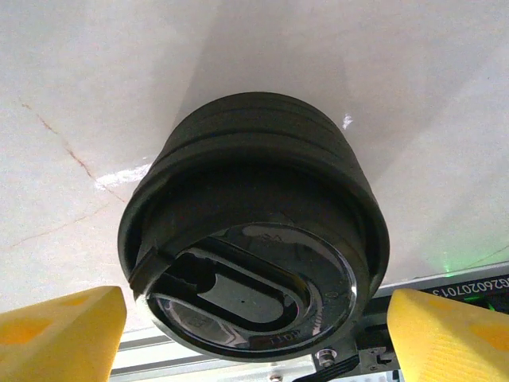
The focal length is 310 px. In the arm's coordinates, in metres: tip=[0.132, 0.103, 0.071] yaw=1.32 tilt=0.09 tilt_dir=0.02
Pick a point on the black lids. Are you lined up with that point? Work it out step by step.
Black lids: at (254, 200)
Spot straight below the gripper: (257, 301)
Offset right in the picture ≈ -0.001 m
Offset up in the picture ≈ 0.033 m
Picture right, in the arm's axes = (cos(yaw), sin(yaw)) = (cos(1.32), sin(1.32)) = (0.248, 0.969)
Picture up, in the arm's axes = (-sin(yaw), cos(yaw)) = (-0.969, 0.248)
Move = offset right × picture right + offset up × picture up = -0.001 × (0.248, 0.969) + 0.033 × (-0.969, 0.248) = (-0.032, 0.007) m
Goal = tip + move = (0.132, 0.103) + (-0.032, 0.007) = (0.100, 0.110) m
Length of the move = √((-0.032)² + 0.007²) = 0.033 m
Lined up (within 0.02 m)? 0.033 ≥ 0.02, so no
